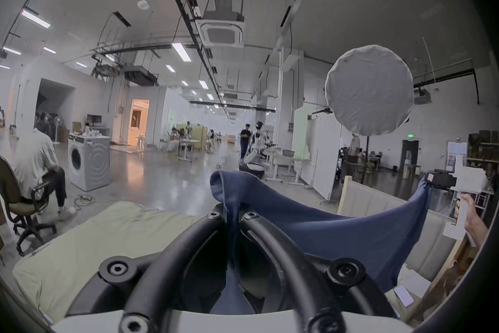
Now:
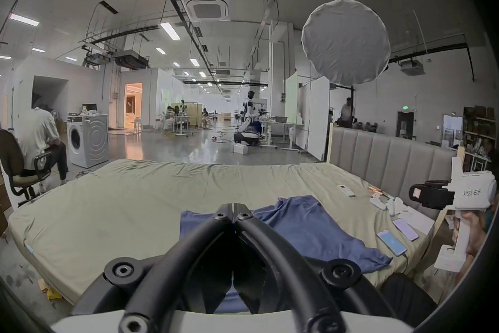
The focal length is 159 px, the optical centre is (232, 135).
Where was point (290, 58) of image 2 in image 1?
[299, 86]
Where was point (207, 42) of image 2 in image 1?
[216, 64]
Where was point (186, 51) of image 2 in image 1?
[196, 72]
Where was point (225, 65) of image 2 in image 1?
[233, 88]
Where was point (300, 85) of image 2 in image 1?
[309, 117]
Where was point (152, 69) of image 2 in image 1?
[160, 88]
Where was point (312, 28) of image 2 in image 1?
[338, 75]
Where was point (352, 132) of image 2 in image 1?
[368, 190]
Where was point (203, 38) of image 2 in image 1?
[213, 59]
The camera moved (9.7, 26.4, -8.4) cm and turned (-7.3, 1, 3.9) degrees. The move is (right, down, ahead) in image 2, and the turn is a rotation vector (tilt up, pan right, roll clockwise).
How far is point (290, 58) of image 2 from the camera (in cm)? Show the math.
Match in image 1: (299, 86)
Lens distortion: too large to triangulate
Depth ≈ 579.9 cm
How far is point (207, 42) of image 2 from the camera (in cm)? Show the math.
Match in image 1: (216, 64)
Lens distortion: too large to triangulate
Depth ≈ 728.2 cm
